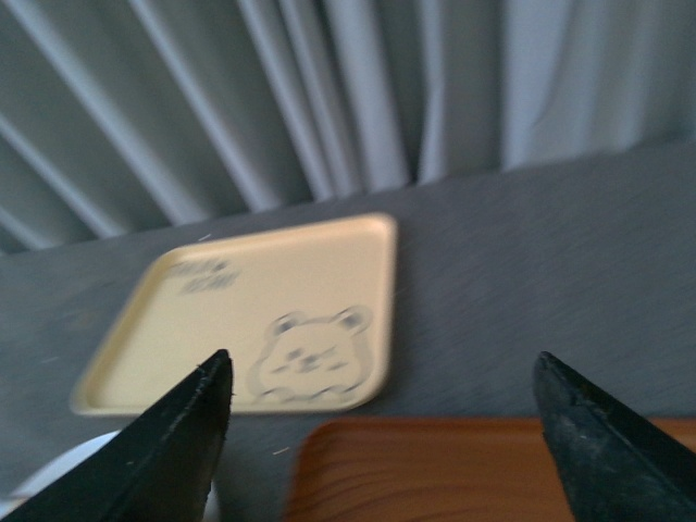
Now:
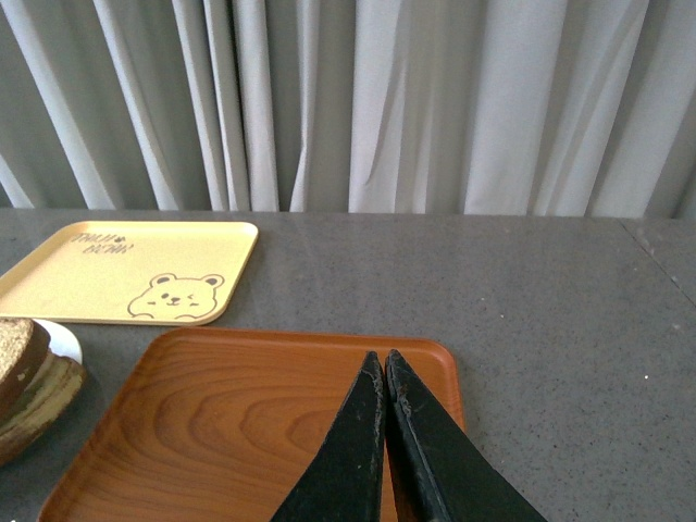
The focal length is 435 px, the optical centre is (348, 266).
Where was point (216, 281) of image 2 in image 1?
[357, 320]
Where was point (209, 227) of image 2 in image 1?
[326, 231]
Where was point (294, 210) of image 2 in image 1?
[430, 179]
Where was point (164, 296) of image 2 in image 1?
[293, 355]
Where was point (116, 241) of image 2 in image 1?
[216, 271]
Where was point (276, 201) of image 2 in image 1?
[404, 171]
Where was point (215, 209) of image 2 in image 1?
[322, 197]
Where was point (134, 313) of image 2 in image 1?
[261, 390]
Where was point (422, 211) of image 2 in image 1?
[626, 147]
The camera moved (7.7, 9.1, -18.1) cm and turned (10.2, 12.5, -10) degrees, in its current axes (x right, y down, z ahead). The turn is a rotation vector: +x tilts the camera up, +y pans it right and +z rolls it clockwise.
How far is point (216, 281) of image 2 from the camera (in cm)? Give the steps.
In image 1: (357, 320)
Lens distortion: small
Corrected for the turn = (357, 320) rotated by (-10.2, -12.5, 10) degrees = (242, 396)
Parallax in y = 396 - 281 = 115 px
Pixels from centre = 396 - 266 = 130 px
Depth = (focal length · move down - pixels from centre · move ahead) / parallax = (435 · 9.1 - 130 · (-18.1)) / 115 = (3958.5 - (-2353)) / 115 = 6311.5 / 115 = 54.9 cm
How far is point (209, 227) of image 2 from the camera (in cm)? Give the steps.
In image 1: (326, 231)
Lens distortion: small
Corrected for the turn = (326, 231) rotated by (-10.2, -12.5, 10) degrees = (228, 297)
Parallax in y = 297 - 227 = 70 px
Pixels from centre = 297 - 266 = 31 px
Depth = (focal length · move down - pixels from centre · move ahead) / parallax = (435 · 9.1 - 31 · (-18.1)) / 70 = (3958.5 - (-561.1)) / 70 = 4519.6 / 70 = 64.6 cm
